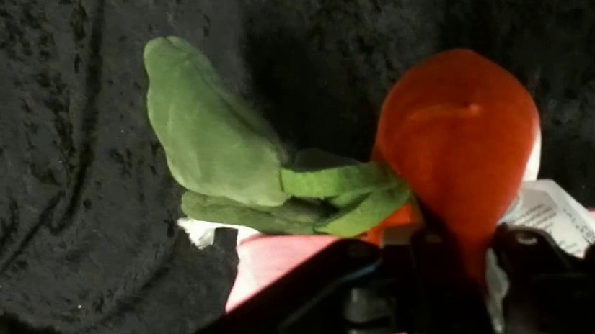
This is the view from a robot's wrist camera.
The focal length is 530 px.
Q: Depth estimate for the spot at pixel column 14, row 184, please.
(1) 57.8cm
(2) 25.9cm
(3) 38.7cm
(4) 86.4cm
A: 3
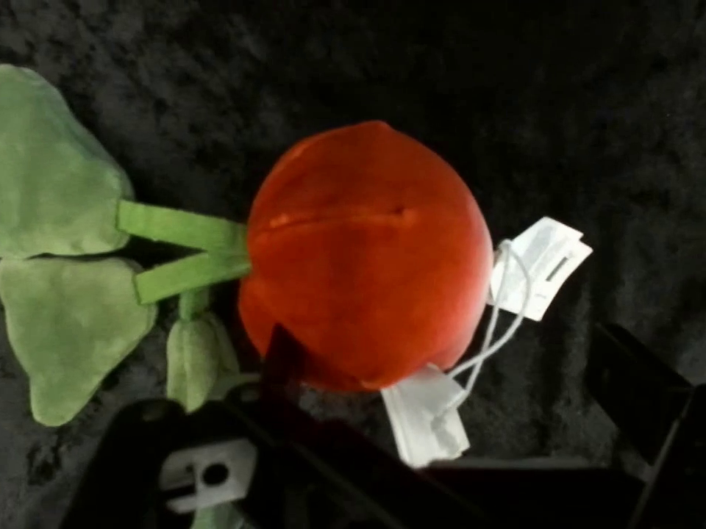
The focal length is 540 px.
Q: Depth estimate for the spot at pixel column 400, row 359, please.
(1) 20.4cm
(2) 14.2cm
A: 2
